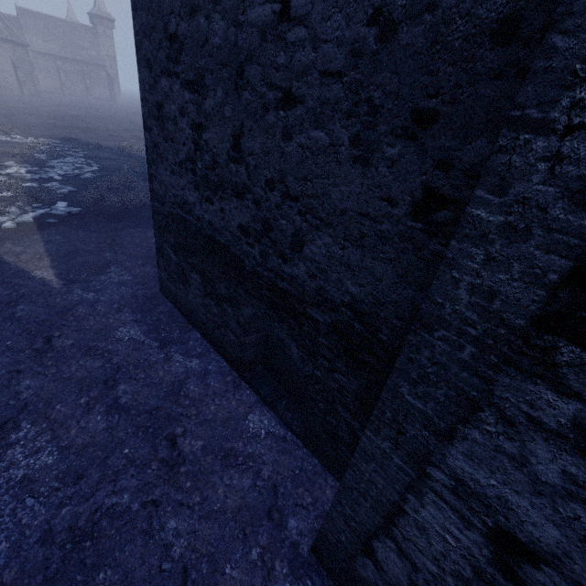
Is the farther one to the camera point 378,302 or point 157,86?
point 157,86

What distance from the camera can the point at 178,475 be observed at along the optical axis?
3.85m

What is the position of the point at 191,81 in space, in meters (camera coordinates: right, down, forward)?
(-1.33, -2.79, 3.86)

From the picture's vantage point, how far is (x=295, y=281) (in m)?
3.47

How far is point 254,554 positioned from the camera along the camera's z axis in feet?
10.8

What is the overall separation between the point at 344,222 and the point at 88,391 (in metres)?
4.78

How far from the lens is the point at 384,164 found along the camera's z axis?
229cm

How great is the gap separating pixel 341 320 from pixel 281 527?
104 inches

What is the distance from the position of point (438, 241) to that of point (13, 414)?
5.87 meters

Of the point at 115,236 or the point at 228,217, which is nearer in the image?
the point at 228,217

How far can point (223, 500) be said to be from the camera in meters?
3.69

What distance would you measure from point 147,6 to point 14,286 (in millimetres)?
6264

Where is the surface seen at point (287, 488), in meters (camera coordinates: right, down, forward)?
(-0.08, 2.61, 3.91)

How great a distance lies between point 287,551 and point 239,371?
2655 mm

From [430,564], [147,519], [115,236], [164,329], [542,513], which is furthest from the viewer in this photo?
[115,236]

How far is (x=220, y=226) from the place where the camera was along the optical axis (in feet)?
14.2

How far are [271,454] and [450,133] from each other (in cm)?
434

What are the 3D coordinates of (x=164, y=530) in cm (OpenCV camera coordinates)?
(-147, 271, 335)

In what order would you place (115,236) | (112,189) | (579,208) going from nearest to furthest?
(579,208)
(115,236)
(112,189)

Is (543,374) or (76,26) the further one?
(76,26)

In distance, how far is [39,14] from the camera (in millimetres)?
56594

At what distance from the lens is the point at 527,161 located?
1140 millimetres

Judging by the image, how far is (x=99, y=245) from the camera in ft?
28.9
